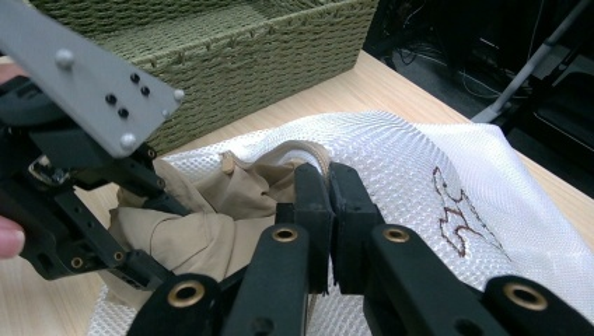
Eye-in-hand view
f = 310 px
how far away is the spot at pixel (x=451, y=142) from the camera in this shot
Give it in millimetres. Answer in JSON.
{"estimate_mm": 400}

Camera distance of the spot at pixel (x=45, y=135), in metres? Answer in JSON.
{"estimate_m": 0.126}

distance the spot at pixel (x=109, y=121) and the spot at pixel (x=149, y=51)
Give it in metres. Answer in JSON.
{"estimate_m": 0.389}

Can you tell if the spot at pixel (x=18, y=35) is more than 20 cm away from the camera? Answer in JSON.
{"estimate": false}

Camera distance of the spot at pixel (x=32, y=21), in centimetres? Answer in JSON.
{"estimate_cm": 10.4}

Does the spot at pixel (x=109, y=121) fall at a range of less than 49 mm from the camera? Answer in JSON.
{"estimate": false}

